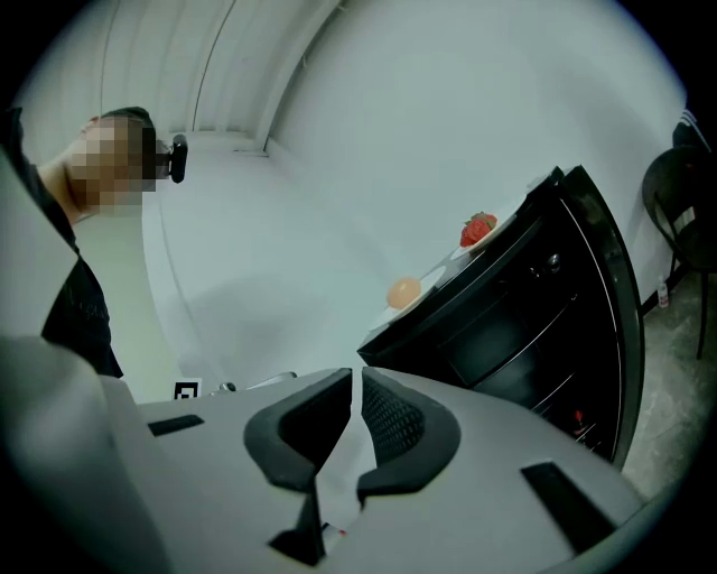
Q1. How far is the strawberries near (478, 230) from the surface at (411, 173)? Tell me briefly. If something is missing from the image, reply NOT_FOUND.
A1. approx 772 mm

